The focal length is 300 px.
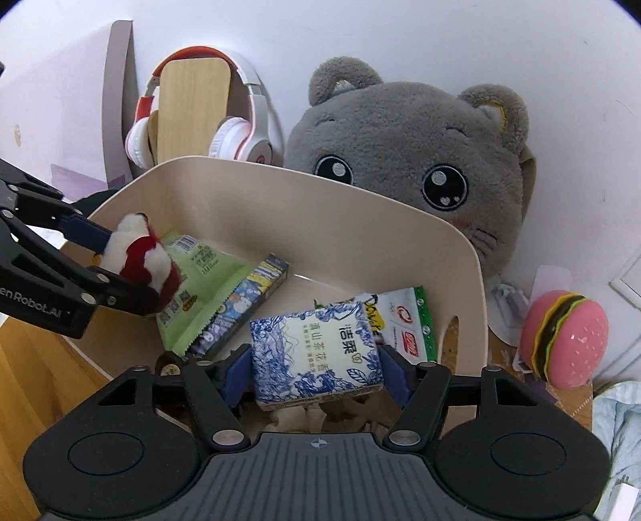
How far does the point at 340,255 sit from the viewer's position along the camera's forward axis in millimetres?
279

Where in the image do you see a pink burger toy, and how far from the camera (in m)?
(565, 337), 0.192 m

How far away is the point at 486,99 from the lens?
20.4 centimetres

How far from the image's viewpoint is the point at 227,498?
0.039 metres

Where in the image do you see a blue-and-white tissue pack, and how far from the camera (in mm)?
(317, 357), 119 mm

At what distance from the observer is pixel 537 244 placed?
0.289 m

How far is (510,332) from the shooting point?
0.977ft

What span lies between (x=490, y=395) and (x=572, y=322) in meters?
0.211

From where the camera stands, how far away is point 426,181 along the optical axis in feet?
0.801

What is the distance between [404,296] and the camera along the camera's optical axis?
25.0 centimetres

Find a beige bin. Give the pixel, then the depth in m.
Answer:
(321, 225), 0.265 m

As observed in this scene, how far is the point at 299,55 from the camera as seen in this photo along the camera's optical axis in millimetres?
260

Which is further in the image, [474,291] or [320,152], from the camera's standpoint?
[320,152]

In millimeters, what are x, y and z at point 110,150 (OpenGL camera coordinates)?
(-364, 221, -379)

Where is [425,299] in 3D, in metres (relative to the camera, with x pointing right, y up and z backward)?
(0.090, -0.018, -0.251)

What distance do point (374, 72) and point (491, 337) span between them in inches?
12.14

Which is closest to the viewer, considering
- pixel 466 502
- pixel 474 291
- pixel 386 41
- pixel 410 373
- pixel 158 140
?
pixel 466 502

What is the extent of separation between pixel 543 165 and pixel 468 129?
103 millimetres

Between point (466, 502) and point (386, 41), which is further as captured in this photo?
point (386, 41)

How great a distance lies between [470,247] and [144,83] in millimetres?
518
